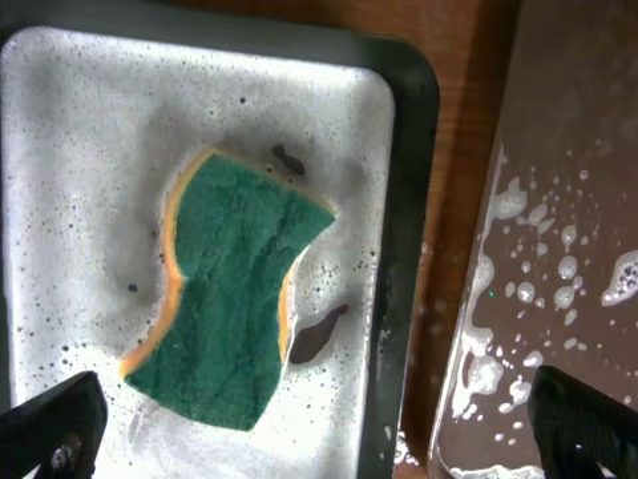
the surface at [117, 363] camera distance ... 0.208 m
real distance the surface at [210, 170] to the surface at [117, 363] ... 0.106 m
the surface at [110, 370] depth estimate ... 0.208 m
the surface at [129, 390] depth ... 0.212 m
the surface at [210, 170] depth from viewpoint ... 0.185 m
